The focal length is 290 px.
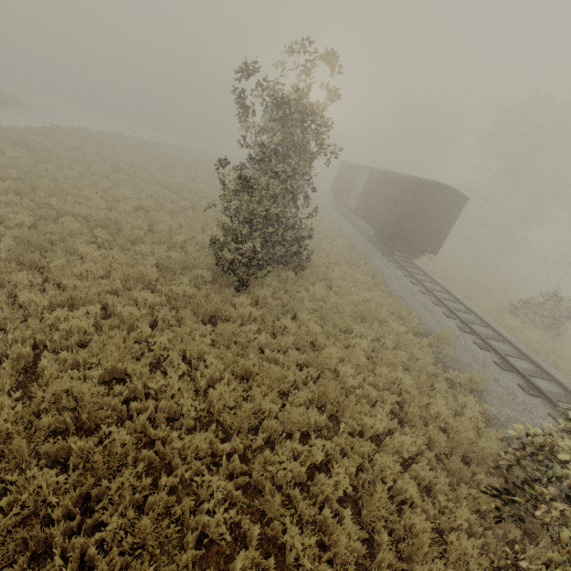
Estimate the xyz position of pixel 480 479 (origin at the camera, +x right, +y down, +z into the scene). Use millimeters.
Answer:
(3938, 3923, 5949)

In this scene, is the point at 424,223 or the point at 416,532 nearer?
the point at 416,532

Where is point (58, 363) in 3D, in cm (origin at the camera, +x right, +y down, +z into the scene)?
(-412, 141, 531)

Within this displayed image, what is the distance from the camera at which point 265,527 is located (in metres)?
4.11

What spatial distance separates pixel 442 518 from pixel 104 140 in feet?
104

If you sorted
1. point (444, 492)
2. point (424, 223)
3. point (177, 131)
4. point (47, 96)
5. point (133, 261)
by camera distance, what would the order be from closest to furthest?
point (444, 492) → point (133, 261) → point (424, 223) → point (47, 96) → point (177, 131)

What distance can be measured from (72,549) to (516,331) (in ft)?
55.6

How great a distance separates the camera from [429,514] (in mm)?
4930

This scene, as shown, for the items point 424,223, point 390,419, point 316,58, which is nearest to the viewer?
point 390,419

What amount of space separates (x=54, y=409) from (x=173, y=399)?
1.71 metres

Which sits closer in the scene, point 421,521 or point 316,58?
point 421,521

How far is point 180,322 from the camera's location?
7.52 metres

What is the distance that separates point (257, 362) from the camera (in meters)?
6.60

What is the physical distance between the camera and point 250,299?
9.37 metres

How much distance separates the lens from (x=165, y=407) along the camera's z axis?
5111mm

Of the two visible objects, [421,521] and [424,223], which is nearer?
[421,521]

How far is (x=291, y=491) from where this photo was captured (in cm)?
464

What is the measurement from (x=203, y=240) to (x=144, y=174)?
10.6 metres

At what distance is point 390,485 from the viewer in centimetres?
497

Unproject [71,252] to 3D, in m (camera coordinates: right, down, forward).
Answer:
(-6.24, -0.96, 8.51)

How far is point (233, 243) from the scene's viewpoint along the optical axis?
8.65 m
